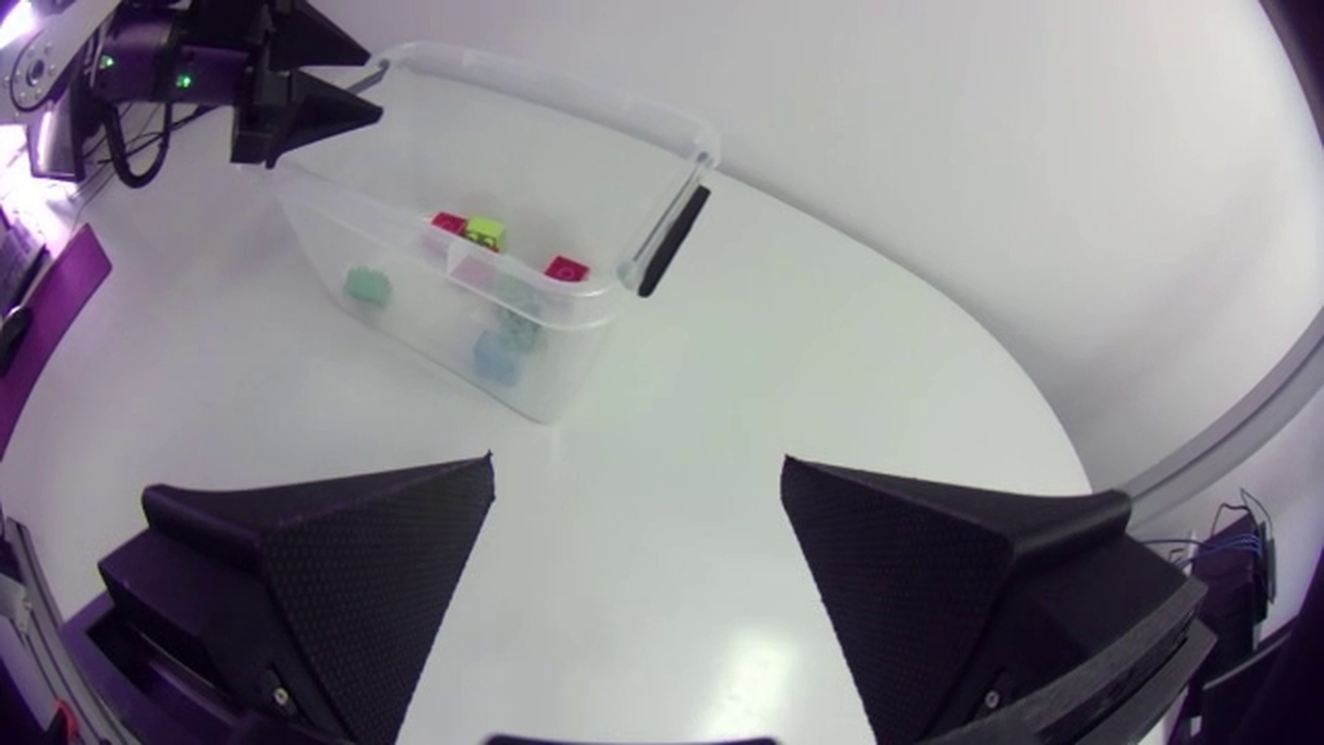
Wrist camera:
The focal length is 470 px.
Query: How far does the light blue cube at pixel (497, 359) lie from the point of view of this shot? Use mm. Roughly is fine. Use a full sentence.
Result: The camera sees the light blue cube at pixel (497, 359) at a depth of 276 mm.
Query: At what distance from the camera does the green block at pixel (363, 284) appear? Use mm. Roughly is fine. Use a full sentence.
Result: Along the camera's viewing axis, the green block at pixel (363, 284) is 285 mm out.
